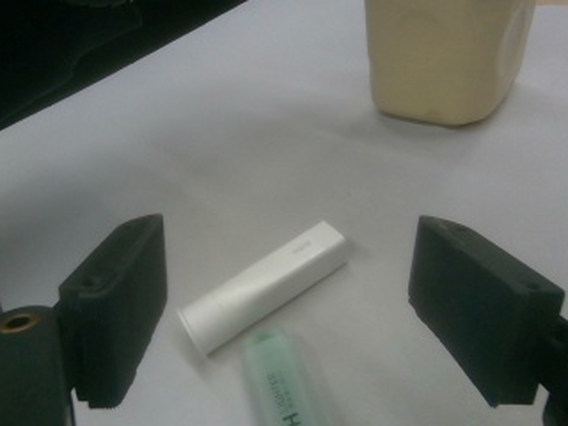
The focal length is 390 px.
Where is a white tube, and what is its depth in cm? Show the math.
Pixel: (265, 284)
Endpoints: (189, 337), (340, 234)
Span in pixels = √((340 − 189)² + (337 − 234)²) = 183 px
Physical span ≈ 8.7 cm
Depth = focal length × physical span ÷ span in pixels = 390 × 8.7 ÷ 183 = 18.5 cm
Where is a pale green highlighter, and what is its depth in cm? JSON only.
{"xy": [288, 387], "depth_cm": 15.1}
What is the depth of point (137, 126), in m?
0.382
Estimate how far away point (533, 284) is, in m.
0.068
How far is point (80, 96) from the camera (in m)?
0.479
